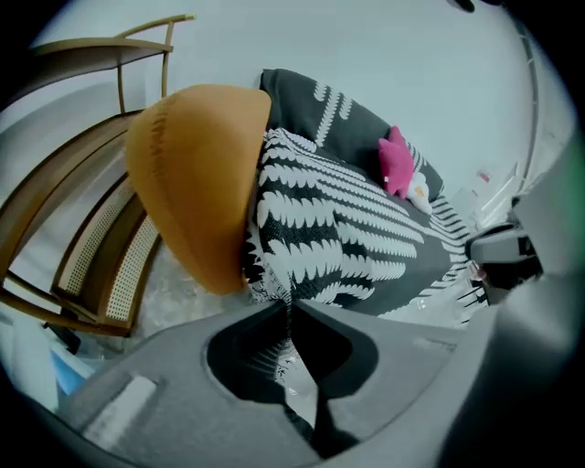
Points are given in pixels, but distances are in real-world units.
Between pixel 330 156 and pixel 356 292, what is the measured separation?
0.56 meters

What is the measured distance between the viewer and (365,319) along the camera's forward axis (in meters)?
0.07

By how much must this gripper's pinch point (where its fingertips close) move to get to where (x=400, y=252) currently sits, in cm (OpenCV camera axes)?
(28.9, 0.6, 21.0)

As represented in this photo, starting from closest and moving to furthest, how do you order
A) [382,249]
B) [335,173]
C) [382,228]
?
[382,249]
[382,228]
[335,173]

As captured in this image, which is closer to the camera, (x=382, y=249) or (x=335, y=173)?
(x=382, y=249)

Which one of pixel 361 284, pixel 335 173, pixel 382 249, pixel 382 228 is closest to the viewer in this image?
pixel 361 284

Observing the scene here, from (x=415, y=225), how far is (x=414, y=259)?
21.4 centimetres

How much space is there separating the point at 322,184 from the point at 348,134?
0.42m

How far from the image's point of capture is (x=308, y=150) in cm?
53.0

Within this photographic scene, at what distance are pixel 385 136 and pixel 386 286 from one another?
28.79 inches

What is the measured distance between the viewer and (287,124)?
47.4cm

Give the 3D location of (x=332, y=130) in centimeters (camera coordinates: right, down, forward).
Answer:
(17.7, -44.7, 52.0)

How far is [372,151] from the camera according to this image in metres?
0.60

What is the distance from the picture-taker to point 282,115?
447mm

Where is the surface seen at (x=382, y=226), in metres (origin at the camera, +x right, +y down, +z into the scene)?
(0.245, -0.013, 0.336)

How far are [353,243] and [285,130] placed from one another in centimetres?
50.2

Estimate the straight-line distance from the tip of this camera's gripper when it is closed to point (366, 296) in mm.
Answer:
255

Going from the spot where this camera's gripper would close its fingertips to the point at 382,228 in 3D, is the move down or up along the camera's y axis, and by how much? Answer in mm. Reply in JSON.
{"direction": "up", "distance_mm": 59}

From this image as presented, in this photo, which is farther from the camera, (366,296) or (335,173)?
(335,173)

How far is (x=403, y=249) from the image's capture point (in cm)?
32.8

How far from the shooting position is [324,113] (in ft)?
1.54

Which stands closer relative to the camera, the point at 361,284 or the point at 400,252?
the point at 361,284

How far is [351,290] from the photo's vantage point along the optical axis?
9.99 inches

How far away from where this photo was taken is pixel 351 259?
0.797 feet

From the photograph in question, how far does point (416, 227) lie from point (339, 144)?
49.7 cm

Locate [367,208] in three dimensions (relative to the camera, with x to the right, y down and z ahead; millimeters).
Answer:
(213, -63, 359)
